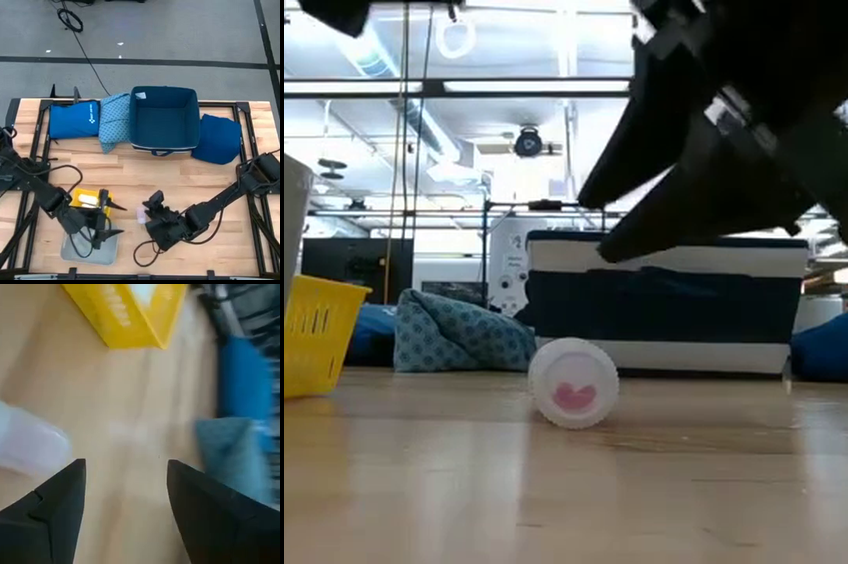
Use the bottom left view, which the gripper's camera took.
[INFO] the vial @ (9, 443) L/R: Left.
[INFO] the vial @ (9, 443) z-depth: 128 mm.
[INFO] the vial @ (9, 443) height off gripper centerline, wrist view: 2 mm up.
